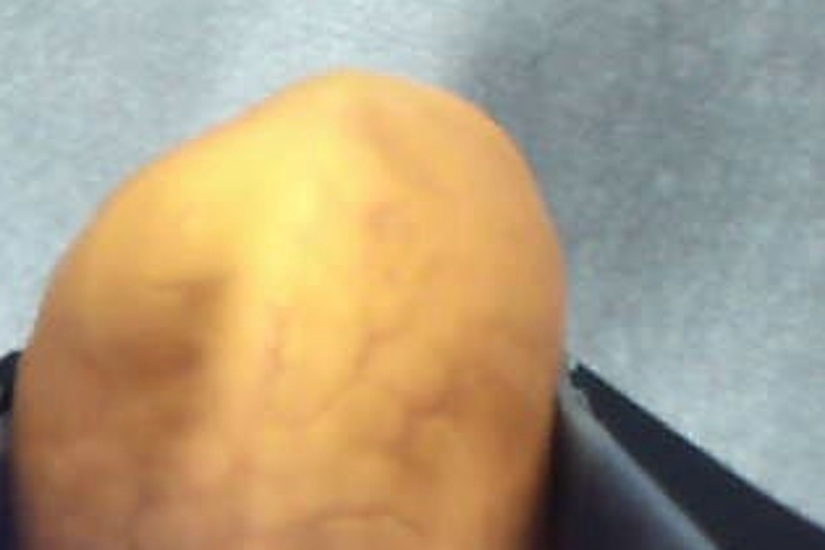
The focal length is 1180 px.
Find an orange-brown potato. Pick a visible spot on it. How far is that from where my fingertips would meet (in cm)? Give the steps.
Where the fingertips would meet: pixel (284, 383), depth: about 13.4 cm
Orange-brown potato: pixel (284, 396), depth: about 9.2 cm
Ahead = object depth - fingertip depth = 9.2 - 13.4 = -4.2 cm
Right of the fingertips: about 0.0 cm
Down from the fingertips: about -0.7 cm
Straight-line distance = sqrt(ahead^2 + right^2 + down^2) = sqrt((-4.2)^2 + 0.0^2 + (-0.7)^2) = 4.3 cm
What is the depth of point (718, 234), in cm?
24.5
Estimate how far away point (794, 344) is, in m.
0.241
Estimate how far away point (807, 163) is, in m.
0.244
